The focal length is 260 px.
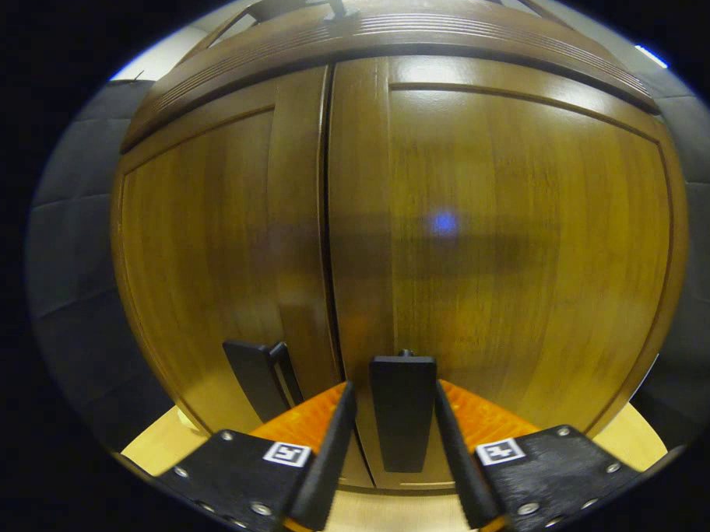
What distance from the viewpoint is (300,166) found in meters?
0.116

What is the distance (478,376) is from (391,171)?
0.148 metres

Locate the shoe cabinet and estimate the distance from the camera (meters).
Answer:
(517, 221), 0.106 meters

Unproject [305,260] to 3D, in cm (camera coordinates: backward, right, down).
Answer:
(-12.6, -2.6, -0.3)

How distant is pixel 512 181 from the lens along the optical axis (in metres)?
0.104

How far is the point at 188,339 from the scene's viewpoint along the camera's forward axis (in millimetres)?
182

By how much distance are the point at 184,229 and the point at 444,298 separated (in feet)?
0.618

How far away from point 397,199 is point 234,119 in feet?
0.433

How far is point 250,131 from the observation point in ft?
0.418

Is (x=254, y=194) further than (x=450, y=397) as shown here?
Yes

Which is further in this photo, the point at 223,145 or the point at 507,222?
the point at 223,145

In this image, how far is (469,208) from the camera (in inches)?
4.38

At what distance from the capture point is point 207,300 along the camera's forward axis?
0.540 feet

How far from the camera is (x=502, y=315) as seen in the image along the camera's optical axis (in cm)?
12.0

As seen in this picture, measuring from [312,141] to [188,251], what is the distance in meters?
0.128

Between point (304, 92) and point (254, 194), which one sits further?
point (254, 194)

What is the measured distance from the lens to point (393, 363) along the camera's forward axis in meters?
0.107

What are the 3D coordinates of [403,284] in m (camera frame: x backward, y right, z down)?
(-0.128, 0.025, 0.011)
